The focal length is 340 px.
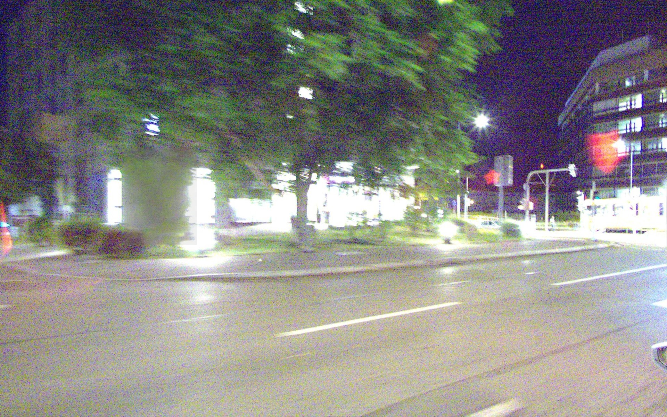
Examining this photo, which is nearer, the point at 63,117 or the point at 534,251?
the point at 534,251

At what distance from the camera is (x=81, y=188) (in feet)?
82.3

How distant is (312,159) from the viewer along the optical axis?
978cm

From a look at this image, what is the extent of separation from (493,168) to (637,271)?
8.25 meters

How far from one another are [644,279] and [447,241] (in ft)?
19.5

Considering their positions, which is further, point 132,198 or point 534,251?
point 132,198

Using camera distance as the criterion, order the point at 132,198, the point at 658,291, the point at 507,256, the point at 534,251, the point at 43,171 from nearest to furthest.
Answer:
the point at 658,291
the point at 507,256
the point at 534,251
the point at 132,198
the point at 43,171

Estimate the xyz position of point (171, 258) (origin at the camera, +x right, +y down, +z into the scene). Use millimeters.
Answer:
(-4315, 1178, 8950)

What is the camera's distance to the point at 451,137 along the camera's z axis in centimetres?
1111

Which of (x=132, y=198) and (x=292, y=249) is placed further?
(x=132, y=198)

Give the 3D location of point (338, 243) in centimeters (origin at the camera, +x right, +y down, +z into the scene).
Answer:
(8, 103, 1121)

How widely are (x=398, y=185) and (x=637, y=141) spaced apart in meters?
65.5

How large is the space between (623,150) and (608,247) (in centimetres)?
6123

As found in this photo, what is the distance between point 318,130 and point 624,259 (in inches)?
389

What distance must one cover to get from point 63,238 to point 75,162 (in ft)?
55.2

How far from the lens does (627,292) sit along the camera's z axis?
6126 millimetres

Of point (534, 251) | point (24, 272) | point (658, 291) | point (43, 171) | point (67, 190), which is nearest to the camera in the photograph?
point (658, 291)

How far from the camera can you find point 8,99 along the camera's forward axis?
37.3 metres

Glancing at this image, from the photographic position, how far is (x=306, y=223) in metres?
11.6

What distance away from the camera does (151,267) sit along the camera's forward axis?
8.02 metres

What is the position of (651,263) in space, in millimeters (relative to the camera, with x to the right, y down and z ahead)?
(8703, 1381, 9431)

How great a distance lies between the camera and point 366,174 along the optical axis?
11636 mm

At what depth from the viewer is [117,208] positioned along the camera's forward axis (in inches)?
849
